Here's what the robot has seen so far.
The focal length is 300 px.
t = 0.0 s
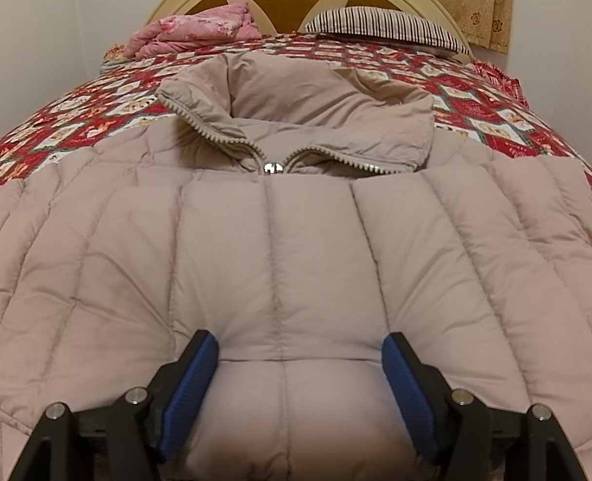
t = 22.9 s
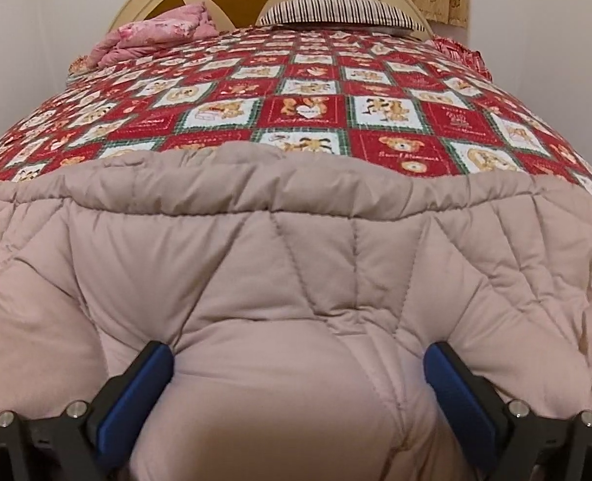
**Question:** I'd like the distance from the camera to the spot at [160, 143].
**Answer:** 28.3 centimeters

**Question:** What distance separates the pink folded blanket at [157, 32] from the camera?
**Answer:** 87.9 centimeters

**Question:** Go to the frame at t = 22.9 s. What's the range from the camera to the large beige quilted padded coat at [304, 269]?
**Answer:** 12.7 centimeters

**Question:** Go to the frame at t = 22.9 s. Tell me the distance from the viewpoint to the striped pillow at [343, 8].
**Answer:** 90.6 centimeters

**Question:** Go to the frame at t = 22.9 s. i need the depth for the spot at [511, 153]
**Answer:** 26.1 centimeters

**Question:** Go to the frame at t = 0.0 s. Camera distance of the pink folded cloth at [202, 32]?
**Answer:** 91.4 centimeters

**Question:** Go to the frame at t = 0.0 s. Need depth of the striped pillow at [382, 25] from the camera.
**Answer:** 90.6 centimeters

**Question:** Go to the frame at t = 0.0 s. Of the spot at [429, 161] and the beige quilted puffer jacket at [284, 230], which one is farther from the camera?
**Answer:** the spot at [429, 161]

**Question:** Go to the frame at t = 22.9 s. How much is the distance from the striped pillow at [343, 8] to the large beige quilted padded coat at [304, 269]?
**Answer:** 122.1 centimeters

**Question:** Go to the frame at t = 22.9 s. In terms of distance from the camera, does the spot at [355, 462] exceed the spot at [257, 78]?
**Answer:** no

